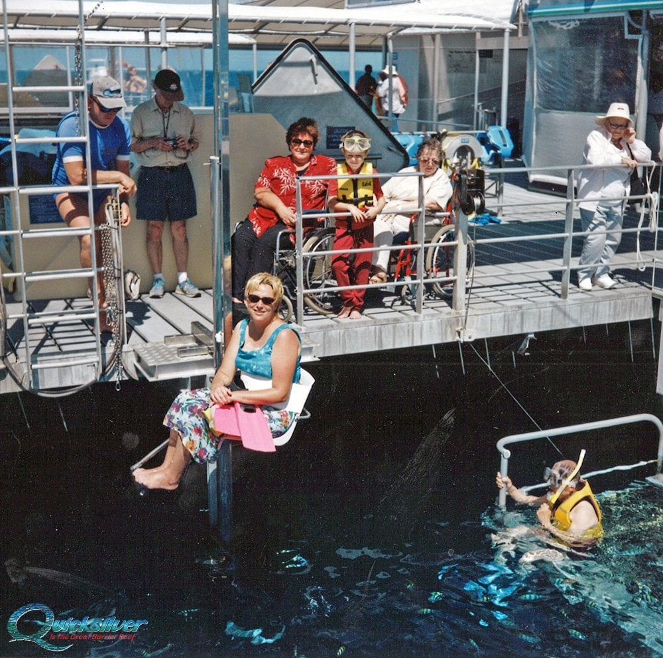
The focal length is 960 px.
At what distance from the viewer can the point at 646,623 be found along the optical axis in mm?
6461

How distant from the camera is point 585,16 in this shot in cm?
1334

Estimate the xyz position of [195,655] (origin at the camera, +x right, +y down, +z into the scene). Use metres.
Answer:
(-0.88, 2.10, 6.18)

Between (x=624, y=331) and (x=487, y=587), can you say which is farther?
(x=624, y=331)

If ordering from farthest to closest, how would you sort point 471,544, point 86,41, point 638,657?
1. point 86,41
2. point 471,544
3. point 638,657

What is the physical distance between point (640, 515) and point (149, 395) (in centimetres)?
414

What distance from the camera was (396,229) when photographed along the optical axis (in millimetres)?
8102

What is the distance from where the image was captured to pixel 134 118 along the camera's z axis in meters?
7.84

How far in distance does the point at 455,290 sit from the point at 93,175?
293cm

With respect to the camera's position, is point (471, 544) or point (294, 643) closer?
point (294, 643)

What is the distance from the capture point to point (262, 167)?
27.5 feet

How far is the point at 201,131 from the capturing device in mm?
8289

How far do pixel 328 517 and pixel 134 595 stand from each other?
1.80 metres

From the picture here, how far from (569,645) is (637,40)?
9.04m

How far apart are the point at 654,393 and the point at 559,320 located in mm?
2245

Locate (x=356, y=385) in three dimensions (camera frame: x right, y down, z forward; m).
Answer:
(0.22, 0.50, 8.55)

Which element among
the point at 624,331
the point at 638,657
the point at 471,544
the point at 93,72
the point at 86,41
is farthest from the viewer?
the point at 93,72

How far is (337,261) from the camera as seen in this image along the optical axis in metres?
7.28

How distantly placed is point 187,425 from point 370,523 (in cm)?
233

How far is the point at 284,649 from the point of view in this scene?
20.5ft

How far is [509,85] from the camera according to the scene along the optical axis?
18.6 metres

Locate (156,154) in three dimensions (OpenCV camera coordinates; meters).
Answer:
(-1.44, -1.43, 7.84)

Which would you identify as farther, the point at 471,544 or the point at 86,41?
the point at 86,41
